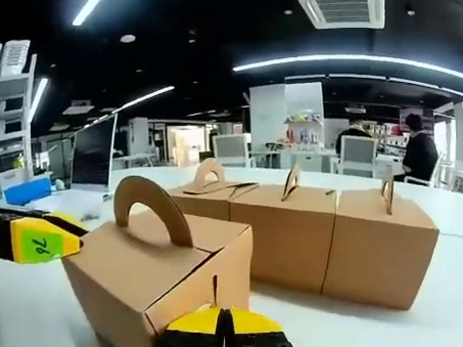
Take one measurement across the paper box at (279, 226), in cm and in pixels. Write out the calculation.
True size ≈ 10.8 cm
Edge pixels: (269, 282), (289, 173)
Size in the image = √((289 - 269)² + (282 - 173)²) = 111 px
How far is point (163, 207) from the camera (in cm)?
10.9
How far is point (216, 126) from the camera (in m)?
4.885
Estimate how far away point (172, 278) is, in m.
0.090
